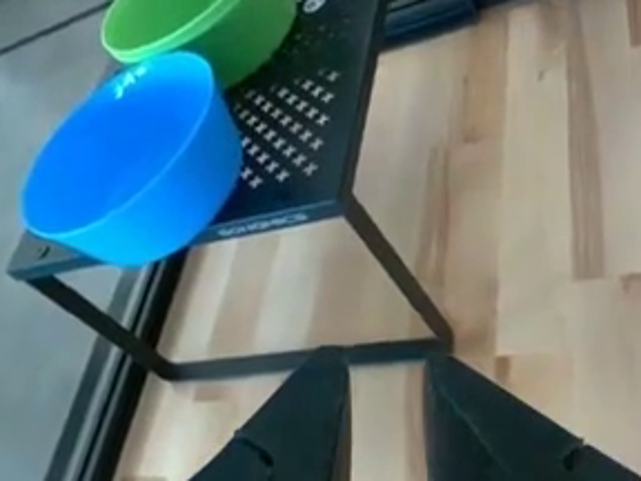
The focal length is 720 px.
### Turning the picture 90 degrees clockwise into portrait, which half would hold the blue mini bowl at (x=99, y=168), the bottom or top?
Top.

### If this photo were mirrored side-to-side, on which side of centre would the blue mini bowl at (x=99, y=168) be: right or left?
Right.

